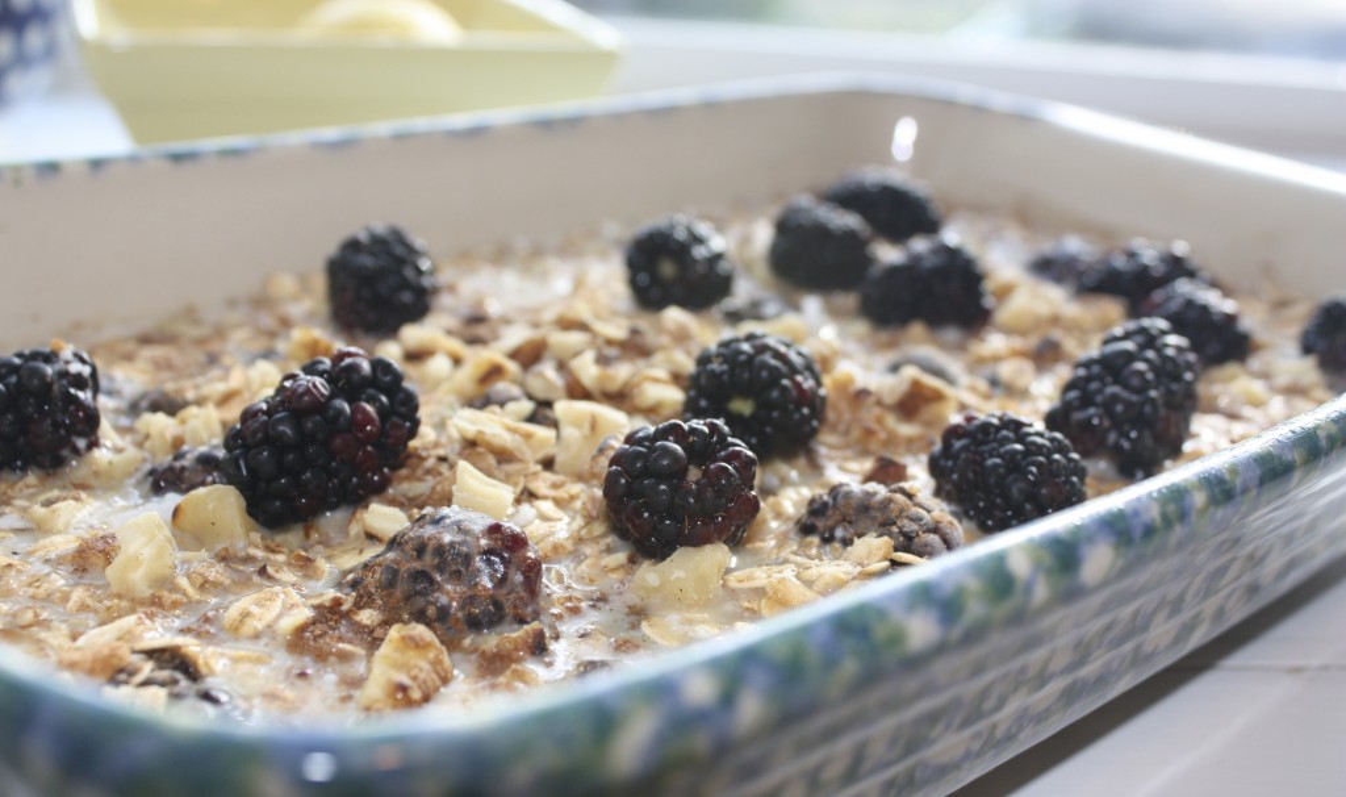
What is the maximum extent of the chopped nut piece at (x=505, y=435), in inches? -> approximately 0.6 inches
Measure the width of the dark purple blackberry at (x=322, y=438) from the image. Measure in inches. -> approximately 0.7 inches
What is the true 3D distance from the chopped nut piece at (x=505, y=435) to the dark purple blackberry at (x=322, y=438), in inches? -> approximately 1.1 inches
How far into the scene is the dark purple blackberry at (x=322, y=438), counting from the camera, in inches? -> approximately 10.8 inches
